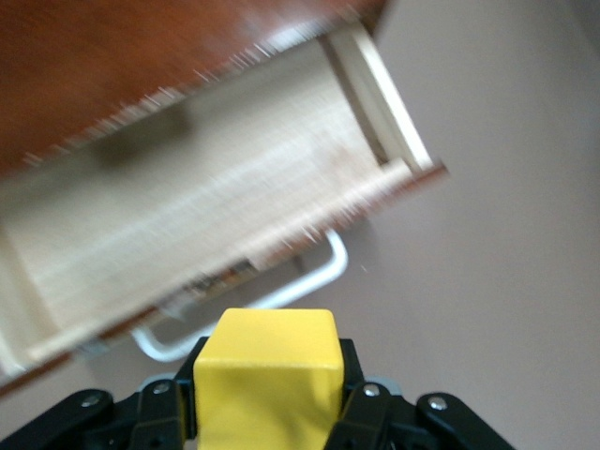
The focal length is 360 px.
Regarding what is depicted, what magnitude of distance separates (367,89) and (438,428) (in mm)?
240

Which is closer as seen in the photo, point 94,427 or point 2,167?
point 94,427

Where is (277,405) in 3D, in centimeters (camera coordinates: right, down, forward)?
(-0.8, 5.9, 12.0)

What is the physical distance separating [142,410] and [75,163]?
0.254 meters

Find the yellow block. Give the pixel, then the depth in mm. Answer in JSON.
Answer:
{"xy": [267, 389], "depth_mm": 119}

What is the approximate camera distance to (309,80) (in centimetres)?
30.1

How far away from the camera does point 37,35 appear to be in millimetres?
205

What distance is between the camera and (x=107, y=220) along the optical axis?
0.958ft

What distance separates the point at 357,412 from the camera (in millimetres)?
103

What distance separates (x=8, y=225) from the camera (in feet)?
0.944

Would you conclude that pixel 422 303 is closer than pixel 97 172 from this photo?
No

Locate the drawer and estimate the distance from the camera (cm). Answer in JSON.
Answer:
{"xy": [206, 225], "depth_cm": 29.5}

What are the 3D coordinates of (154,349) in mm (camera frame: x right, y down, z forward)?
(-111, 92, 270)

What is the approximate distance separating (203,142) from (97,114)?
0.325 feet

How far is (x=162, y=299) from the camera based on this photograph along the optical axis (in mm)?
224

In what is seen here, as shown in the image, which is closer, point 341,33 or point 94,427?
point 94,427

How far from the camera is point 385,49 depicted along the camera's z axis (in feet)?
1.412

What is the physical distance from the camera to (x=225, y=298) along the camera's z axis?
41.6cm

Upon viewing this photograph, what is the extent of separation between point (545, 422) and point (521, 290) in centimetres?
16.0
